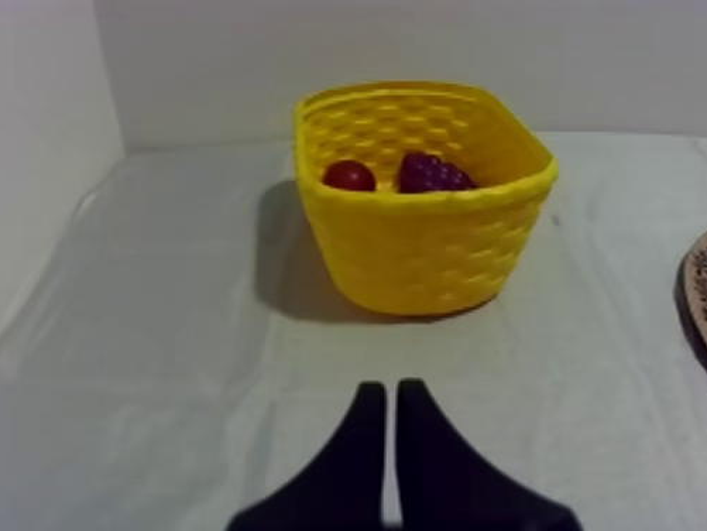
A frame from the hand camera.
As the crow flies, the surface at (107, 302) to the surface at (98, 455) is 171 mm.
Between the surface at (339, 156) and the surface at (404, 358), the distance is 244 mm.
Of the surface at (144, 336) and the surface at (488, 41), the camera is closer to the surface at (144, 336).
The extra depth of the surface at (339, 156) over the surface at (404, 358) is 167 mm.
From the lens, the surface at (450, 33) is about 618 mm away.
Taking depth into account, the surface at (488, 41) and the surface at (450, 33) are 49 mm apart.
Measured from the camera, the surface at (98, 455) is 319 mm away.
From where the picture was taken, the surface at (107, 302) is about 455 mm away.
